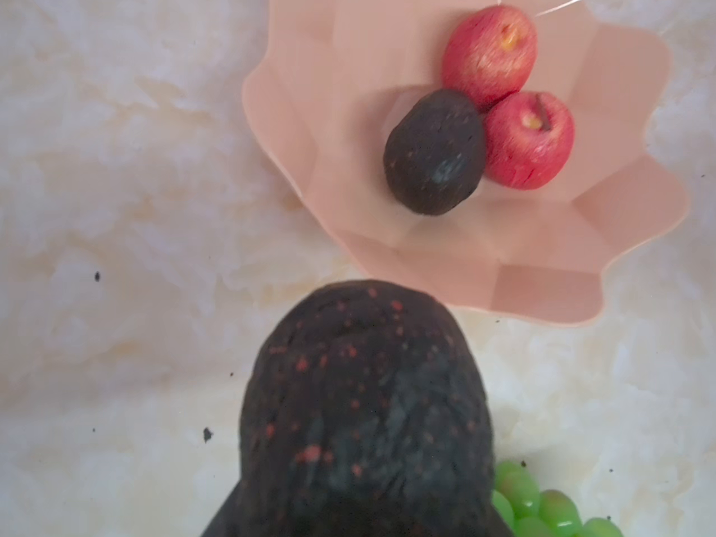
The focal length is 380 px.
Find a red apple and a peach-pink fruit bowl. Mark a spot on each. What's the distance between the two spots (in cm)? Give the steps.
Red apple: pixel (489, 56), depth ≈ 21.9 cm
Peach-pink fruit bowl: pixel (370, 2), depth ≈ 23.5 cm
Offset across the image ≈ 8.0 cm
Depth offset = 23.5 − 21.9 = 1.6 cm
Straight-line distance = √(offset across the image² + depth offset²) = √(8.0² + 1.6²) = 8.2 cm
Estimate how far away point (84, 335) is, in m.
0.194
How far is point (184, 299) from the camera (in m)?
0.208
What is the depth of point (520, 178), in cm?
22.4
